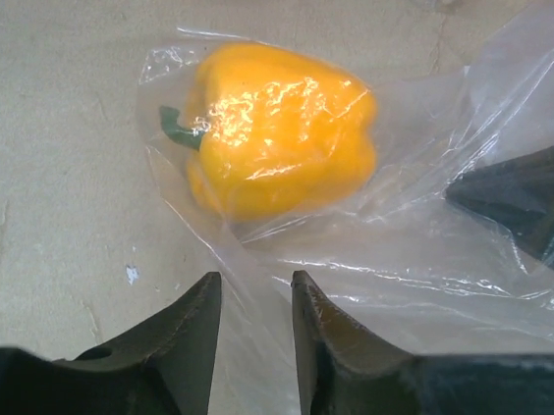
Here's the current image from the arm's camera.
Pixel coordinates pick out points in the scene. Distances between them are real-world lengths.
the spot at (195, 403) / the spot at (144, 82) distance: 16 centimetres
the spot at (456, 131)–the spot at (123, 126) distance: 20 centimetres
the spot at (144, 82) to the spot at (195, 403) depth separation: 9 centimetres
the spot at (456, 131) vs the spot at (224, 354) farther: The spot at (456, 131)
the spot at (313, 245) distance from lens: 21 centimetres
